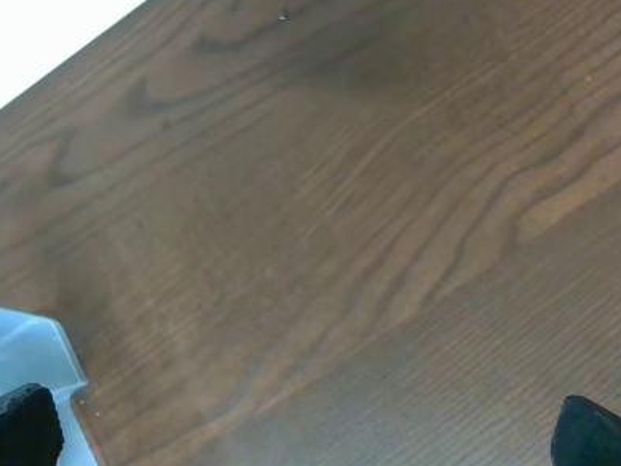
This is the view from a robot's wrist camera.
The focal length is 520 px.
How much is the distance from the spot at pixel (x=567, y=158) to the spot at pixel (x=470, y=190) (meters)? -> Approx. 0.069 meters
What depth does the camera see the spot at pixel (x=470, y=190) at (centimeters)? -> Approx. 37.3 centimeters
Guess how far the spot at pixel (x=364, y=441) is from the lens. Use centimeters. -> Approx. 35.4 centimeters
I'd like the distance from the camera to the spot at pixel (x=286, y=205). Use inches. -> Approx. 15.6 inches
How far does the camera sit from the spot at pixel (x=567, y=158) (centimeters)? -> Approx. 36.5 centimeters
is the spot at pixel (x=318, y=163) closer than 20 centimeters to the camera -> No
